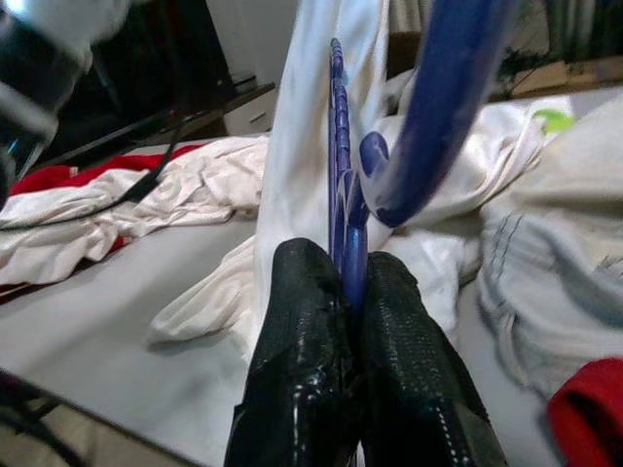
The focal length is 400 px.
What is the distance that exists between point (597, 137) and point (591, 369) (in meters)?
0.207

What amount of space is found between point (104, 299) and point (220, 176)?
26.2cm

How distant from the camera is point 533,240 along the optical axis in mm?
204

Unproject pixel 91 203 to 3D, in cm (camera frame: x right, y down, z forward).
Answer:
(-32.3, -4.3, 57.8)

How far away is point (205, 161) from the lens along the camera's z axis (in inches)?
27.59

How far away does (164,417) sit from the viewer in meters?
0.271

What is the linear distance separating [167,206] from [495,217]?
1.616 feet

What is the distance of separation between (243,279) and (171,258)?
154mm

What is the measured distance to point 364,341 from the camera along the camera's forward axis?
67 millimetres

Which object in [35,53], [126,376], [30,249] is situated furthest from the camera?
[30,249]

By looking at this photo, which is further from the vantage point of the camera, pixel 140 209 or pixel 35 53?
pixel 140 209

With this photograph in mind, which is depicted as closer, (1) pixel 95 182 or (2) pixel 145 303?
(2) pixel 145 303

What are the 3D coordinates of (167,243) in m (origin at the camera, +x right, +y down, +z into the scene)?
(-0.189, 0.014, 0.518)

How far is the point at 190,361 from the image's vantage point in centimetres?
31.1

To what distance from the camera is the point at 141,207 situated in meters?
0.592

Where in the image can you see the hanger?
(344, 147)

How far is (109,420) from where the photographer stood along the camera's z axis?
281mm

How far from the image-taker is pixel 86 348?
36.4 cm
